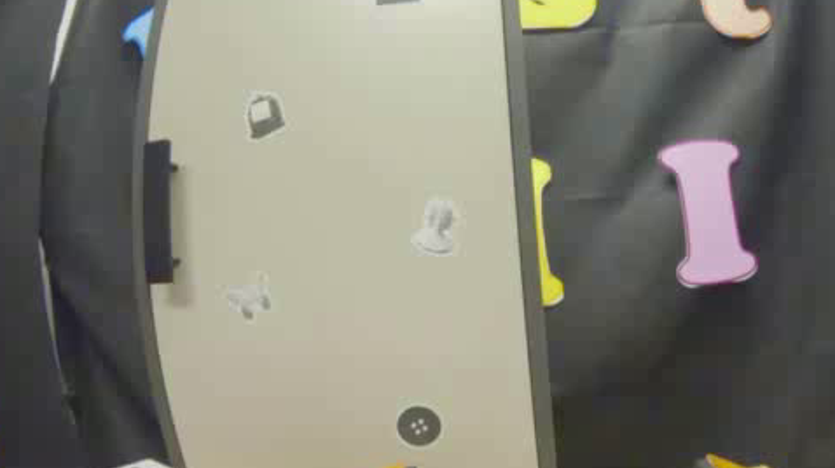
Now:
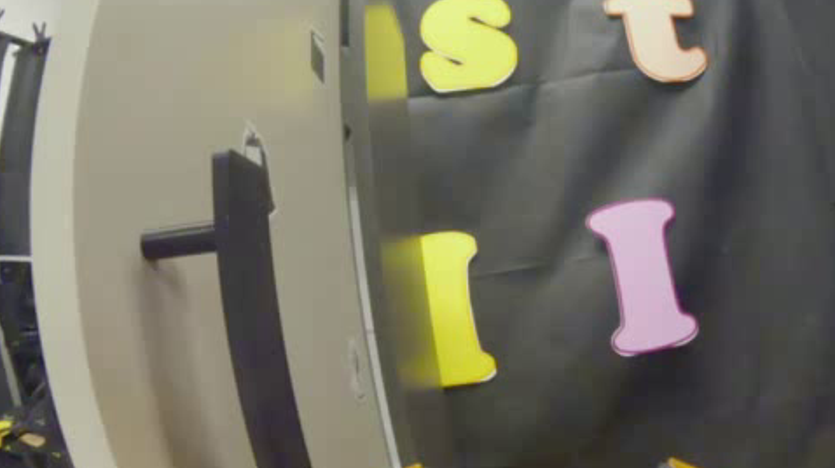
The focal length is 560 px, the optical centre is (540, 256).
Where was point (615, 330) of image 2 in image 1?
[681, 262]
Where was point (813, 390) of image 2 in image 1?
out of view
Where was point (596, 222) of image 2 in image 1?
[668, 157]
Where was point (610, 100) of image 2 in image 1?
[681, 49]
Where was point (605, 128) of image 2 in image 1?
[676, 74]
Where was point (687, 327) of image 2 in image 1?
[747, 264]
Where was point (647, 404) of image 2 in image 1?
[706, 337]
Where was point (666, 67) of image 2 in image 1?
[734, 24]
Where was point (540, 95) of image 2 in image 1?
[616, 39]
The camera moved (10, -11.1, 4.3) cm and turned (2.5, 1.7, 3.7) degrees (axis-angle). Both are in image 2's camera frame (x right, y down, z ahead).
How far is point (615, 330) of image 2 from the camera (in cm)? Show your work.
In image 1: (681, 262)
Lens distortion: too large to triangulate
Depth by eye ≈ 105.0 cm
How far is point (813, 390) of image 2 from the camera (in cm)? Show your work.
In image 1: out of view, so can't triangulate
Depth by eye ≈ 102.7 cm
